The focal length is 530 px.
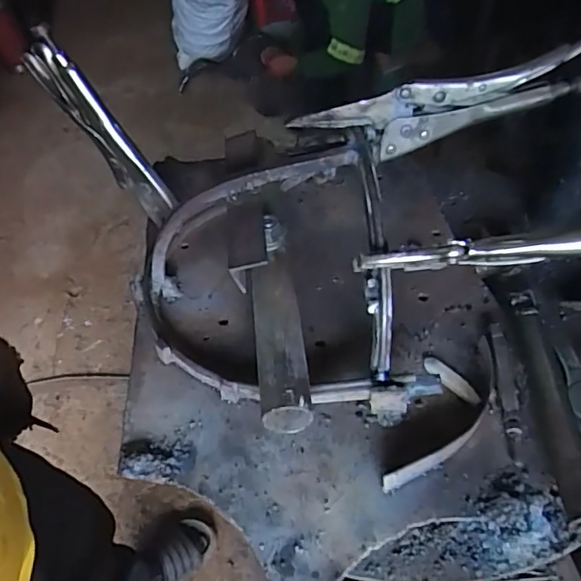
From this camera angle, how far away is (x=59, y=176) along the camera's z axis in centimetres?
196.8

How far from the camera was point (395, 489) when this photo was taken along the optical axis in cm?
32.5

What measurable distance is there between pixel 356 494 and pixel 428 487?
0.05 m

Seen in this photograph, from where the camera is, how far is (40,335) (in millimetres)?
1501

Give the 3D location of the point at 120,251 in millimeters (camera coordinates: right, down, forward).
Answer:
(-552, -127, 1703)

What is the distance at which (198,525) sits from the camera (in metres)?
1.11

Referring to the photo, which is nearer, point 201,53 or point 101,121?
point 101,121

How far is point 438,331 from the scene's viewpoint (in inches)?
16.16

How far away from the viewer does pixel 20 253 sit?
5.726 feet

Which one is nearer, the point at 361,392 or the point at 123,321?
the point at 361,392

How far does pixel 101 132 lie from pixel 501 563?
0.41 m

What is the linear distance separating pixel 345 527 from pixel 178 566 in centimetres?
86.4

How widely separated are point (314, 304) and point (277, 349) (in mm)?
95

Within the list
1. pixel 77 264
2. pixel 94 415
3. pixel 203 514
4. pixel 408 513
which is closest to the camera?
pixel 408 513

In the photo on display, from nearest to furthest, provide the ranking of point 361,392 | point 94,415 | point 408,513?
1. point 408,513
2. point 361,392
3. point 94,415

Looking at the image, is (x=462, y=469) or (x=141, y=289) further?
(x=141, y=289)

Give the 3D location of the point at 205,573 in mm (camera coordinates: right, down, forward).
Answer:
(-172, 570, 1060)

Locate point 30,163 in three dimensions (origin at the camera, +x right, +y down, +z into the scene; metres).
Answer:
(-1.018, -0.499, 2.058)

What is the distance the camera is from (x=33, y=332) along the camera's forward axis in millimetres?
1507

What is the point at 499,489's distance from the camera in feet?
1.06

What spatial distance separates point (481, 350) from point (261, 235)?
183 millimetres

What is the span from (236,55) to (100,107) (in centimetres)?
219.6

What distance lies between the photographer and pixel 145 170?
1.383 ft
